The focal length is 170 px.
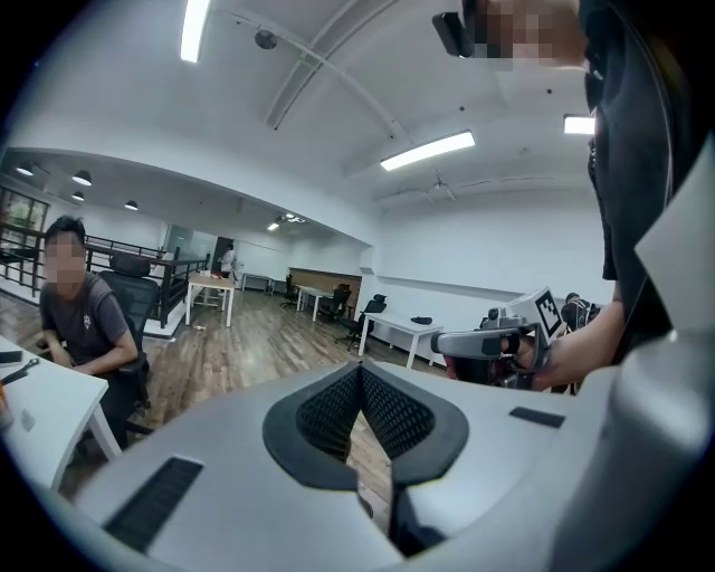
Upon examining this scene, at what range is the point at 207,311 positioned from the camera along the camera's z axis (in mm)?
2875

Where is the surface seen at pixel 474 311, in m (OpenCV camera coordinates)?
(1.948, 0.476, 2.459)

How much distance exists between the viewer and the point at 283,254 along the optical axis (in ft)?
20.683

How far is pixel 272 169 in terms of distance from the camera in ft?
6.982

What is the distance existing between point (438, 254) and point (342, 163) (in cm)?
249.9

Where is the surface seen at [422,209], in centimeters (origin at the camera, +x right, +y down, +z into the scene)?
(137.1, -151.3, 321.6)

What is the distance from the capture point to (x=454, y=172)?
227.1 cm

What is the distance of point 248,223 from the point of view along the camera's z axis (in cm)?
550.1

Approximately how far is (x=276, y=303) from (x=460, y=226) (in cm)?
571.4

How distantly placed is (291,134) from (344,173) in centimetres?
122.9

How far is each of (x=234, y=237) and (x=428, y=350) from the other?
696.5 cm

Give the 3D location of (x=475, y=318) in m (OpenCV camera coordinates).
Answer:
(1.955, 0.602, 2.426)

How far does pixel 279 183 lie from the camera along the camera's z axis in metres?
2.244

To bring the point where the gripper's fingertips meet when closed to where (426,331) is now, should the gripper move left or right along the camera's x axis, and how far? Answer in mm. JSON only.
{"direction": "right", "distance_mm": 973}

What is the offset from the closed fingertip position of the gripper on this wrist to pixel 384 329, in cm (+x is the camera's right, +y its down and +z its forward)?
(61.7, 97.4, 352.1)

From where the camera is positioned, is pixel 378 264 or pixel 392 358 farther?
pixel 378 264

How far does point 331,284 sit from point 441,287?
10.531 ft

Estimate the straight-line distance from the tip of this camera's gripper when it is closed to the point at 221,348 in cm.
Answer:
261.5

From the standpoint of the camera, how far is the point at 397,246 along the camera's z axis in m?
3.562

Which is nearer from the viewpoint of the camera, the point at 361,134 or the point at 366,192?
the point at 361,134

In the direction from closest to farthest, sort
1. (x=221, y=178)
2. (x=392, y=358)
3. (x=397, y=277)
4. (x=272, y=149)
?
(x=221, y=178) → (x=272, y=149) → (x=392, y=358) → (x=397, y=277)

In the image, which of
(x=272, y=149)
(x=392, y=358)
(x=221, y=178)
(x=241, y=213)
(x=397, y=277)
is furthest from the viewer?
(x=241, y=213)

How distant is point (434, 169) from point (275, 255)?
5966 mm

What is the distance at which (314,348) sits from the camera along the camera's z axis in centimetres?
269.3

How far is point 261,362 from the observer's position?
184.0cm

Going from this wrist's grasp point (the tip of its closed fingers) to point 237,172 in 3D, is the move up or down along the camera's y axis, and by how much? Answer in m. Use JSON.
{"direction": "up", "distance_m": 1.571}

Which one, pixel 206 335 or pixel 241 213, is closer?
pixel 206 335
